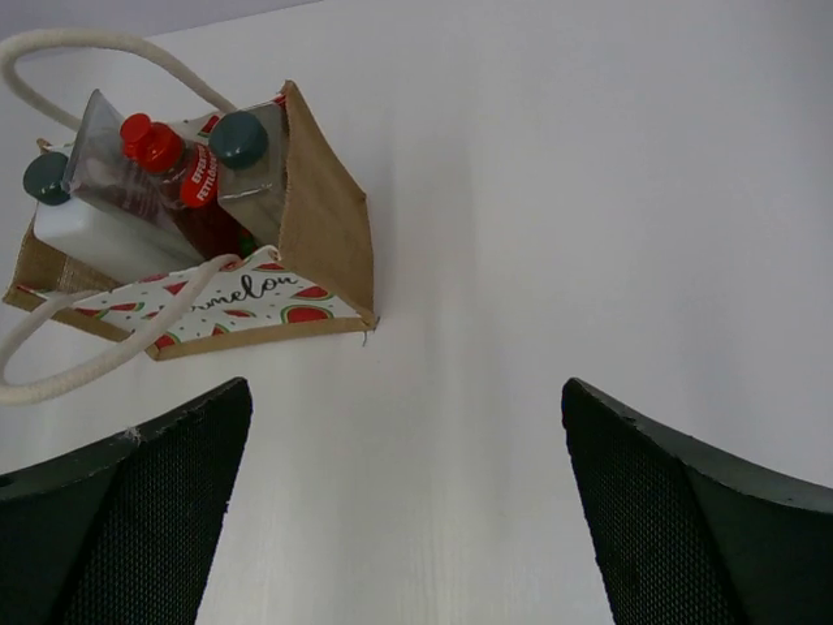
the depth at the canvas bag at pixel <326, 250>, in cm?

36.3cm or so.

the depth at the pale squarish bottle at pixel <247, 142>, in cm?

30.7cm or so.

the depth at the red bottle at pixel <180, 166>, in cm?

31.3cm or so.

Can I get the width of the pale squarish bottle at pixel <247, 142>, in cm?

My estimate is 4.2cm.

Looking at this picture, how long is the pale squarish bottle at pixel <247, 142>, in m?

Around 0.074m, longest side.

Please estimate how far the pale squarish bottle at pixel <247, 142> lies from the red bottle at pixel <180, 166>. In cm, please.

Roughly 4.6cm in a straight line.

